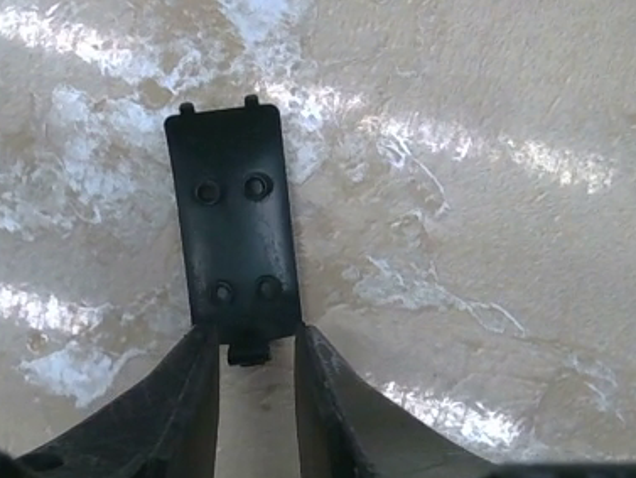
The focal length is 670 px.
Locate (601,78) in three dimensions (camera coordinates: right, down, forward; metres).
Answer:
(0.068, -0.039, 0.166)

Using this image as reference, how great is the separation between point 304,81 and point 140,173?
0.150 feet

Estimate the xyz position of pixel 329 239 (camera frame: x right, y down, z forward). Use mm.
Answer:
(3, 0, 166)

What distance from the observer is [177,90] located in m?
0.160

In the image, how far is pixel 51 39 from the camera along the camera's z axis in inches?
6.20

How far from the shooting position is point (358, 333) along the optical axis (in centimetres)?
16.8

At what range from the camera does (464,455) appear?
0.262ft

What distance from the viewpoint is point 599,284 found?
0.171 m

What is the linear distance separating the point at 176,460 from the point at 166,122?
0.093 meters

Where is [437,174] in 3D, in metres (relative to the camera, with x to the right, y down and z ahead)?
(0.029, -0.016, 0.166)

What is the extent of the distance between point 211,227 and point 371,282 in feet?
0.138

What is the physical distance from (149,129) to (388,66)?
0.060m

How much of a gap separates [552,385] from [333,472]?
0.352 feet

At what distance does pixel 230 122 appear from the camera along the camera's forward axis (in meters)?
0.157

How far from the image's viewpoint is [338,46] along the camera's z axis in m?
0.162

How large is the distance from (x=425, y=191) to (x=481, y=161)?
15mm

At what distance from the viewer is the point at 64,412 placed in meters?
0.165

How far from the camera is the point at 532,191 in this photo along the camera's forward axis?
168 mm
